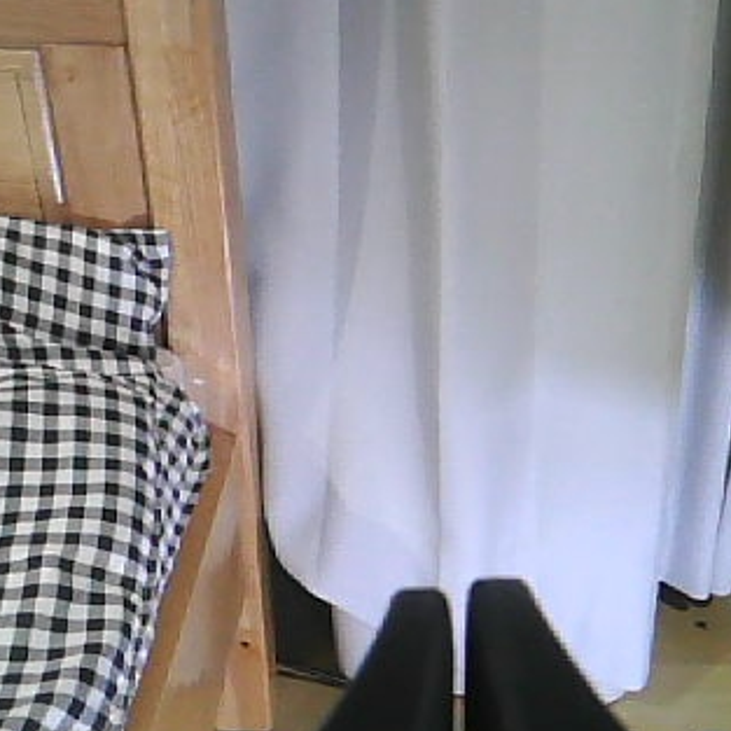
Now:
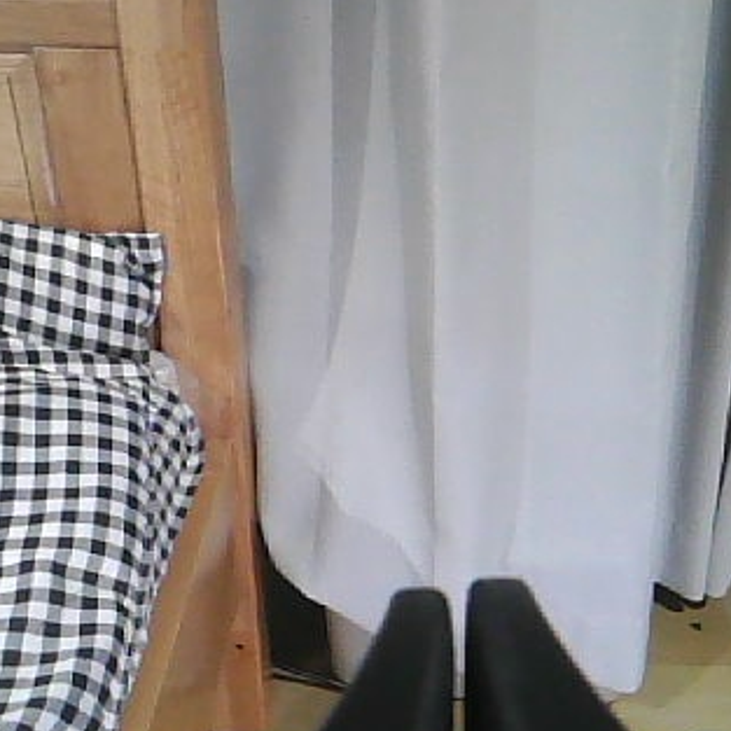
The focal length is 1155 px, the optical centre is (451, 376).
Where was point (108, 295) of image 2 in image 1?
[115, 292]
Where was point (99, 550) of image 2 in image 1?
[106, 545]
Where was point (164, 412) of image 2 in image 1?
[171, 408]
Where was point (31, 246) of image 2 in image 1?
[38, 242]
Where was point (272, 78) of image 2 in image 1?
[279, 76]
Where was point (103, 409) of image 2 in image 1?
[111, 406]
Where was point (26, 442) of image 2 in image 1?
[34, 438]
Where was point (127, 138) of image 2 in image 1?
[134, 136]
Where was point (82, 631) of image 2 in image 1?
[90, 627]
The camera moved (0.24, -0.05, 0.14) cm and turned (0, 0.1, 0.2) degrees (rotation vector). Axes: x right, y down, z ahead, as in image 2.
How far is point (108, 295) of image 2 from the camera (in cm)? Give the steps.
Match in image 1: (115, 292)
Lens distortion: small
Corrected for the turn = (115, 292) rotated by (0, -0.1, -0.2) degrees = (113, 293)
Parallax in x = 113 − 108 = 5 px, too small to triangulate
Estimated depth ≈ 94.8 cm
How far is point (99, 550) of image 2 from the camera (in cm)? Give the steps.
Match in image 1: (106, 545)
Lens distortion: small
Corrected for the turn = (106, 545) rotated by (0, -0.1, -0.2) degrees = (104, 546)
Parallax in x = 104 − 99 = 5 px, too small to triangulate
Estimated depth ≈ 75.3 cm
